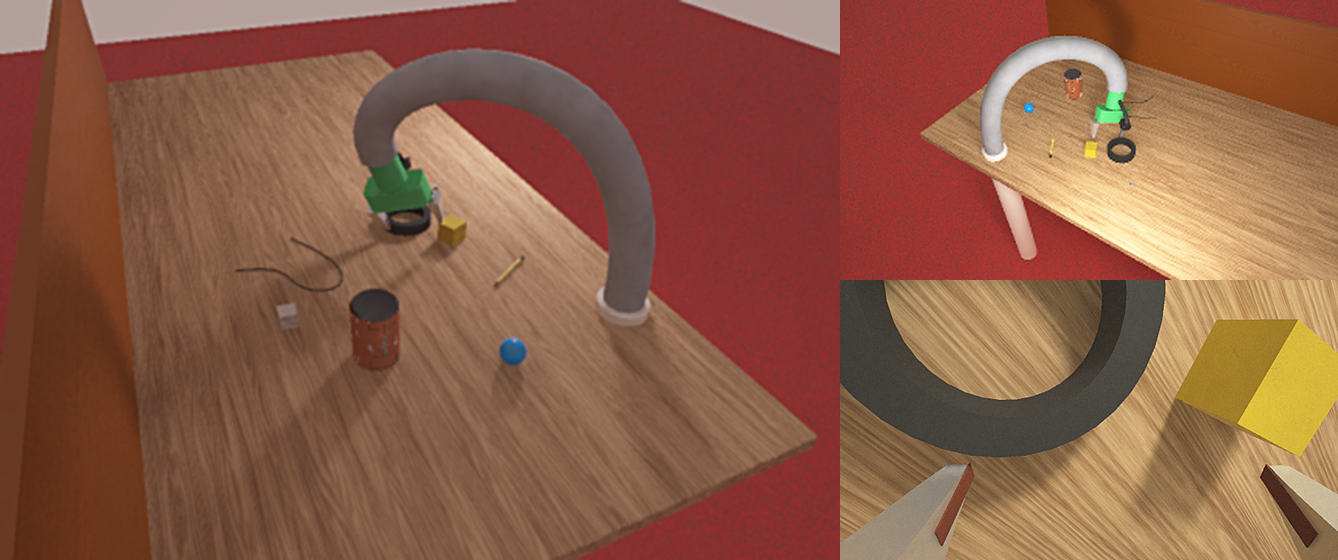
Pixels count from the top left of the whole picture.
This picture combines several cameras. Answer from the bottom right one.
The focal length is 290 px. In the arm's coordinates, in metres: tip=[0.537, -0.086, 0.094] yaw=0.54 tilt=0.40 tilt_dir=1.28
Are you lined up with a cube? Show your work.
Cube: pixel (1265, 379)
Spot straight below the gripper: (1088, 435)
Error right in the picture ≈ 0.053 m
Error up in the picture ≈ 0.030 m
Picture right, in the arm's axes = (cos(yaw), sin(yaw)) = (cos(0.54), sin(0.54)) = (0.858, 0.514)
Picture up, in the arm's axes = (-sin(yaw), cos(yaw)) = (-0.514, 0.858)
Move = error right × picture right + error up × picture up = 0.053 × (0.858, 0.514) + 0.030 × (-0.514, 0.858) = (0.030, 0.053) m
New position = tip + move = (0.537, -0.086) + (0.030, 0.053) = (0.567, -0.033) m
Length of the move = √(0.030² + 0.053²) = 0.061 m
Lined up (within 0.02 m)? 0.061 ≥ 0.02, so no
